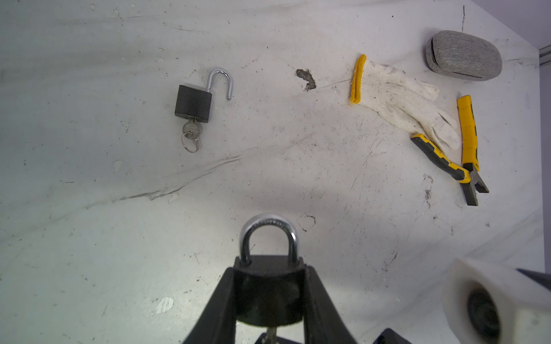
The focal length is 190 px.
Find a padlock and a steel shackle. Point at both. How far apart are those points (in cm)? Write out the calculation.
Padlock: pixel (268, 280), depth ≈ 8.0 cm
Steel shackle: pixel (261, 220), depth ≈ 8.3 cm
Difference in the image plane ≈ 2.2 cm
Depth difference = 8.3 − 8.0 = 0.3 cm
Distance = √(difference in the image plane² + depth difference²) = √(2.2² + 0.3²) = 2.2 cm
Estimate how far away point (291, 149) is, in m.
0.235
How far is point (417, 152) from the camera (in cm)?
30.1
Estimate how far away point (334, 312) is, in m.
0.066
